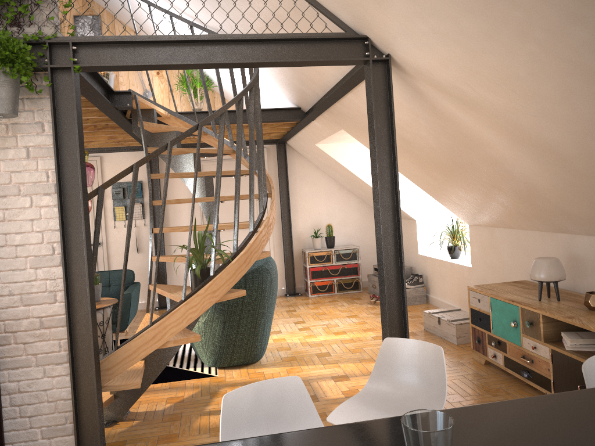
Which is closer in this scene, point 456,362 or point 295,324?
point 456,362

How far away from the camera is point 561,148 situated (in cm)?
298

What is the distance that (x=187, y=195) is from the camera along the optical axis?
7.78m

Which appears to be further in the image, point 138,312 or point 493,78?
point 138,312

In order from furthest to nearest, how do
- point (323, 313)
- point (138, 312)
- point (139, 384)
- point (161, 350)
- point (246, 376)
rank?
point (138, 312)
point (323, 313)
point (246, 376)
point (161, 350)
point (139, 384)

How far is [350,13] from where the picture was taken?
312 centimetres

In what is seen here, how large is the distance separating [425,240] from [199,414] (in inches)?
169

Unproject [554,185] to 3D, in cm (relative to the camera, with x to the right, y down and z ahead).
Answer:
(172, -10, 346)

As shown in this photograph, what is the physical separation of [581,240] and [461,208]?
144cm

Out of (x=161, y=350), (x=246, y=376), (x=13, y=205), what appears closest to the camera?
(x=13, y=205)

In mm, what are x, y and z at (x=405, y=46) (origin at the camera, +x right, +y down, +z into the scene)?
(644, -917, 3057)

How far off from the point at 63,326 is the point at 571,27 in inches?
119

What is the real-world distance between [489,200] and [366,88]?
183 centimetres

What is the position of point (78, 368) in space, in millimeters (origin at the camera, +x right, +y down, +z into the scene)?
(-1278, 976, 3000)

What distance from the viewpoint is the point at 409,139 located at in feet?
14.4

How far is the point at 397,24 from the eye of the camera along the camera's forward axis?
2.90 meters

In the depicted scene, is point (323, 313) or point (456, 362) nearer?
point (456, 362)

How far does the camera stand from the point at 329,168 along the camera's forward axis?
25.1 ft

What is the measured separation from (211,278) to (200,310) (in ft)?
0.76

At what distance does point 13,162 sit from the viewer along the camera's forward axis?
9.78 ft

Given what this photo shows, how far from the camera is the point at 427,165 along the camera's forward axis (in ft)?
15.4

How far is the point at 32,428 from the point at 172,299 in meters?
1.16

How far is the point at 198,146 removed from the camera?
11.3ft
